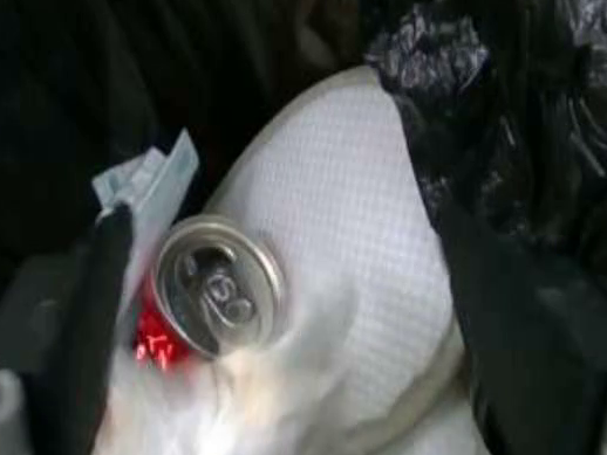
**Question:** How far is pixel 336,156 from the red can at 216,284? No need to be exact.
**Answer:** 0.06 metres

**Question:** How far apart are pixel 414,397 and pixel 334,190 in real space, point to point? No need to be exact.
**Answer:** 0.06 metres

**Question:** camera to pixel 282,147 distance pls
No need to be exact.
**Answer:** 0.22 metres

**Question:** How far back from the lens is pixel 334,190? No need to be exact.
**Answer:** 0.21 metres

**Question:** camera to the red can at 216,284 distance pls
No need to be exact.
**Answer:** 0.22 metres

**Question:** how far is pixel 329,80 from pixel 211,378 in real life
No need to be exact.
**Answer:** 0.10 metres

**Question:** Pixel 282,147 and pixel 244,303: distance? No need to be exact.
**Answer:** 0.05 metres

